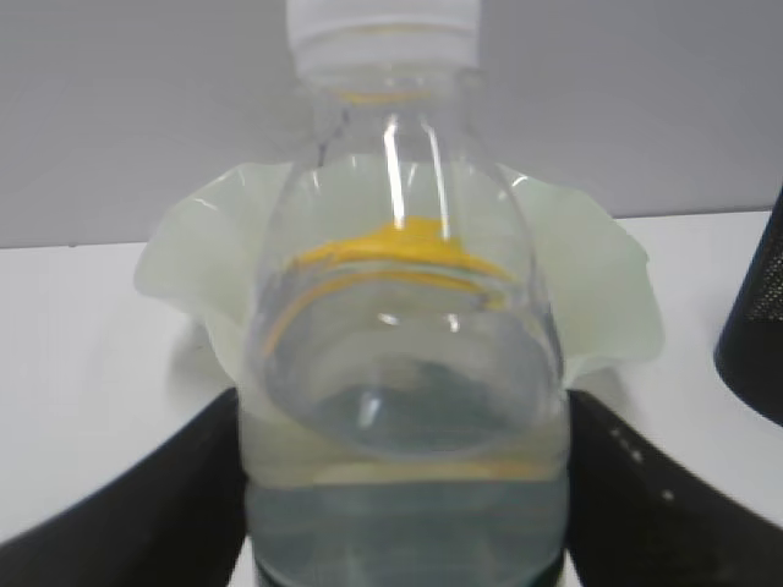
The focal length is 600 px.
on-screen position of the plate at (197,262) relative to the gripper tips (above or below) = above
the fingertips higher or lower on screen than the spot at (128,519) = higher
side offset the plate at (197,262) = left by 8.7 centimeters
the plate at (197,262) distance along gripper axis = 14.3 centimeters
